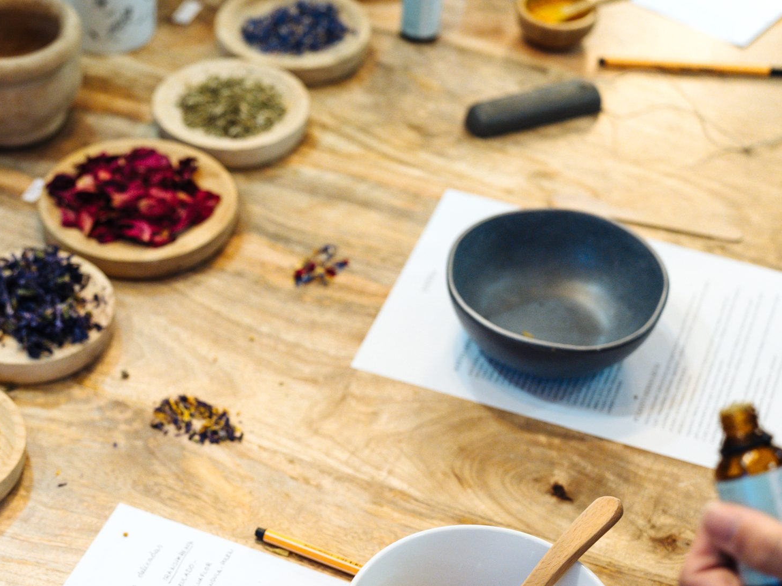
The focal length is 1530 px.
[request] Planning a pinch grasp: is the gray ceramic bowl located at (554,291) narrower than the 0.07 metres finger gap? Return a boolean.
[reply] False
[request] Tell me how far into the scene the gray ceramic bowl located at (554,291) sits, measured from the camera. Use meters. Roughly is fine. Leave out the unit.
[reply] 1.01
